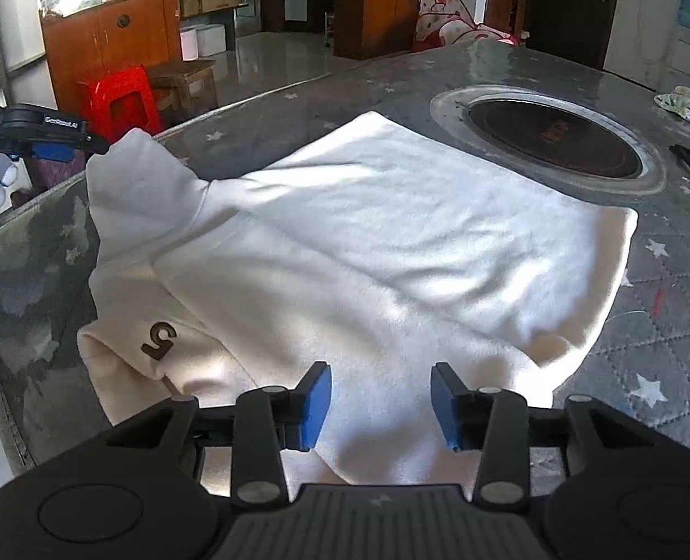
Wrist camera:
**Question:** How far back from the lens is the spot at pixel [84, 267] (cm)?
**Answer:** 26.0 cm or so.

**Question:** Of the two, the spot at pixel [541, 255] and the spot at pixel [514, 84], which one is farther back?
**Answer:** The spot at pixel [514, 84] is further away.

**Question:** Please identify which of the spot at pixel [62, 104] and the spot at pixel [265, 218] is nearest the camera.
**Answer:** Pretty sure it's the spot at pixel [265, 218].

**Question:** What's the distance to the spot at pixel [100, 178] from the camera position (cm)?
**Answer:** It's about 35.1 cm away.

**Question:** What distance is there between the spot at pixel [100, 178] and the spot at pixel [265, 218] (cm)?
**Answer:** About 20.9 cm.

